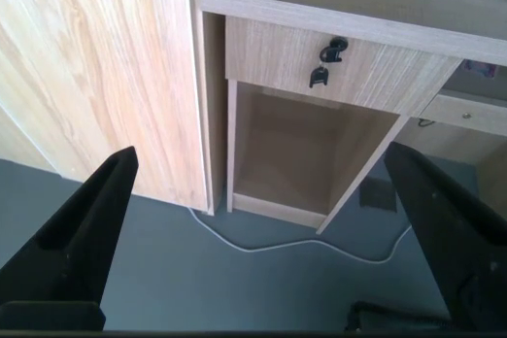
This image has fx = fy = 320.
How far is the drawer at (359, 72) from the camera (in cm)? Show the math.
Real span ~ 30.4 cm
Endpoints: (226, 47), (440, 88)
Span in pixels = sqrt((440 - 226)**2 + (88 - 47)**2) = 218 px
Depth = focal length * real span / span in pixels = 320 * 30.4 / 218 = 44.6 cm
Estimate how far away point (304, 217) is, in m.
0.923
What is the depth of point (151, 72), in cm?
48.7
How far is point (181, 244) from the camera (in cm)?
96.4
